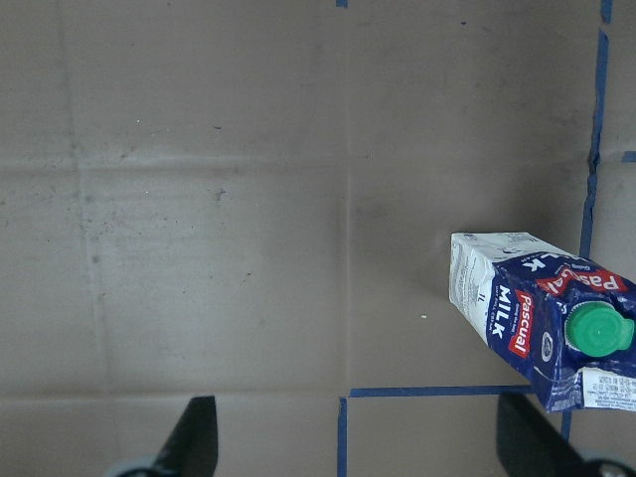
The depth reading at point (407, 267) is 45 centimeters.
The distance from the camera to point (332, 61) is 41 centimeters.
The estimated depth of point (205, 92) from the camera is 42 centimeters.
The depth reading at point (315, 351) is 47 centimeters.
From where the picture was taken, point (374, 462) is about 49 centimeters away.
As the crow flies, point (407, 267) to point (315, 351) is 13 centimeters.
